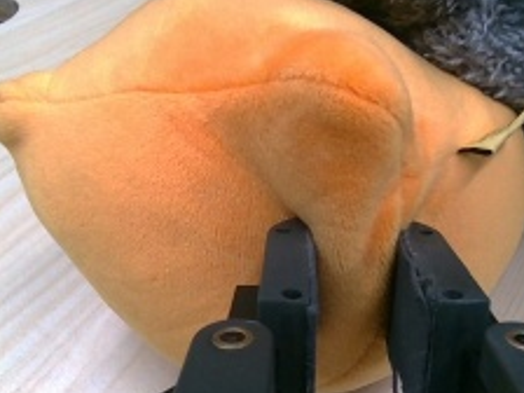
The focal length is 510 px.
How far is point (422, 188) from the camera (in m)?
0.099
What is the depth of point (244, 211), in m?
0.100
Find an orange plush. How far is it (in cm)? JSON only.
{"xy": [249, 113], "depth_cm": 9.1}
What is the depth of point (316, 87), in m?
0.084
